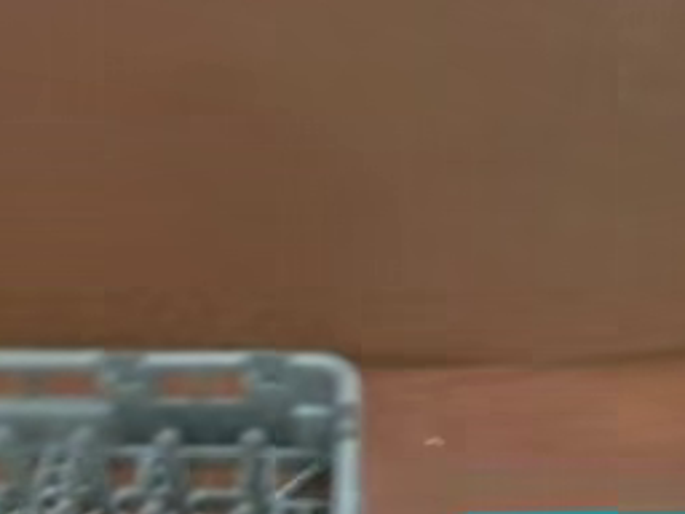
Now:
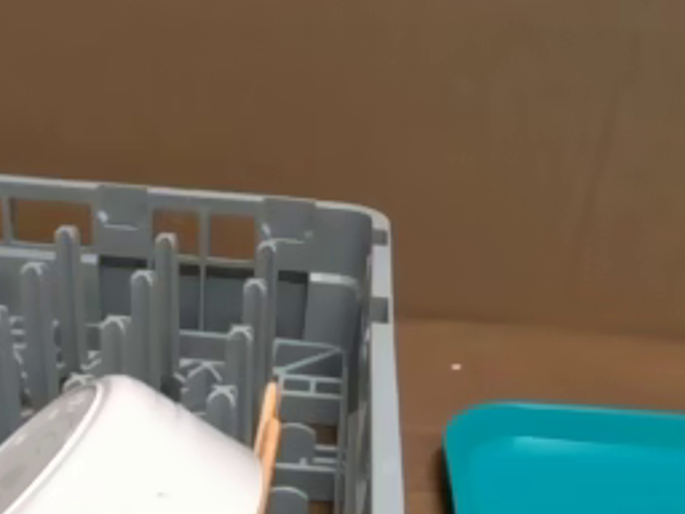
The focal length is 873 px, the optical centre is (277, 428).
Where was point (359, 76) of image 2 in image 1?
[323, 196]
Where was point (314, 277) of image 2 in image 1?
[295, 410]
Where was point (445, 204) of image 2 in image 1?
[416, 284]
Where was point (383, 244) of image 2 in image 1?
[348, 428]
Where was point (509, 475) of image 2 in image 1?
out of view
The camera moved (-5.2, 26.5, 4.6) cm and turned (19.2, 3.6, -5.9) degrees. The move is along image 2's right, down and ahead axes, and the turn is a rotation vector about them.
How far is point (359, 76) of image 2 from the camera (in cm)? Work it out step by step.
Match in image 1: (323, 196)
Lens distortion: small
Without the rotation = (323, 196) rotated by (-19.2, -3.6, 5.9) degrees = (275, 497)
Parallax in y = 497 − 76 = 421 px
Pixels from centre = 497 − 428 = 69 px
Depth = (focal length × move down − pixels from centre × move ahead) / parallax = (873 × 26.5 − 69 × 4.6) / 421 = (23134.5 − 317.4) / 421 = 22817.1 / 421 = 54.2 cm
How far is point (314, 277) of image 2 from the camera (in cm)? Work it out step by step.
Match in image 1: (295, 410)
Lens distortion: small
Without the rotation = (295, 410) rotated by (-19.2, -3.6, 5.9) degrees = (225, 711)
Parallax in y = 711 − 277 = 434 px
Pixels from centre = 711 − 428 = 283 px
Depth = (focal length × move down − pixels from centre × move ahead) / parallax = (873 × 26.5 − 283 × 4.6) / 434 = (23134.5 − 1301.8) / 434 = 21832.7 / 434 = 50.3 cm
